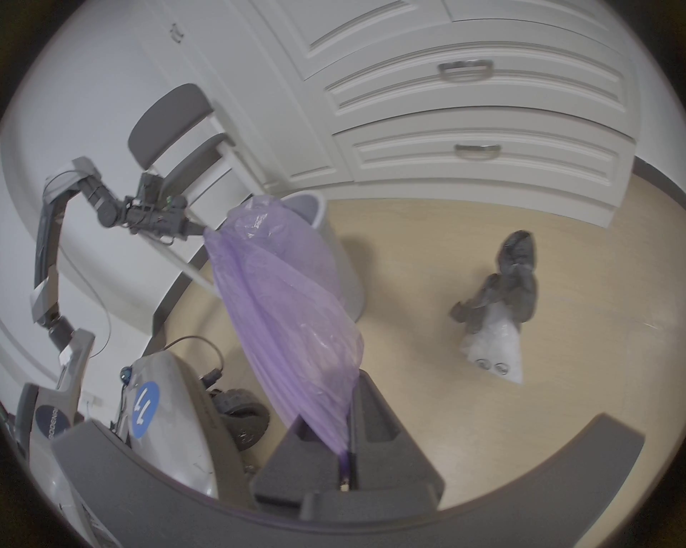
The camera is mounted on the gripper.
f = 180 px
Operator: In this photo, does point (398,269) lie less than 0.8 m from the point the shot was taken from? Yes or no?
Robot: Yes
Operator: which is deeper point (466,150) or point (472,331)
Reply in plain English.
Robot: Point (466,150), it's more distant.
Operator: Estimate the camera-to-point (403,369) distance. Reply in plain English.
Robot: Close to 0.297 m.
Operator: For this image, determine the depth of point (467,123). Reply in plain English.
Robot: Around 0.282 m.
